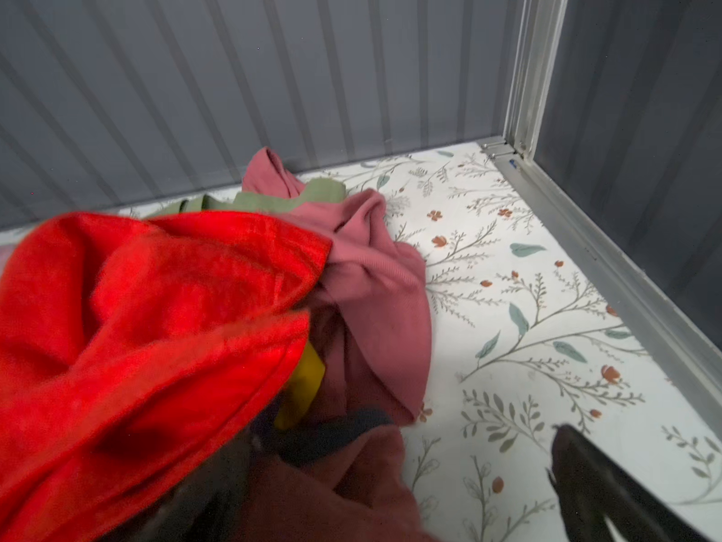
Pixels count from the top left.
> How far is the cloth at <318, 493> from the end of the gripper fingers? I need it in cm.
6.2
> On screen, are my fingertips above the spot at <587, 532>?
yes
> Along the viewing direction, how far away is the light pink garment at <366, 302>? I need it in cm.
20.8
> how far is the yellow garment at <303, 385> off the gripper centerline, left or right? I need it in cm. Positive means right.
-5.4
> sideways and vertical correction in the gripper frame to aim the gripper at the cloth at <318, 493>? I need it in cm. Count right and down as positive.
(-3.4, 5.1)
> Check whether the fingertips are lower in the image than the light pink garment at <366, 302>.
yes
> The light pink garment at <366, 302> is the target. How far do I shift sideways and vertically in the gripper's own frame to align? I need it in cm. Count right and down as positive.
(-2.1, 2.7)
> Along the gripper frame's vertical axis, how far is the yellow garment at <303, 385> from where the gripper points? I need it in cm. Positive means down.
4.7
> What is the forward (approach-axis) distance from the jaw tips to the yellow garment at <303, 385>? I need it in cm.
6.5
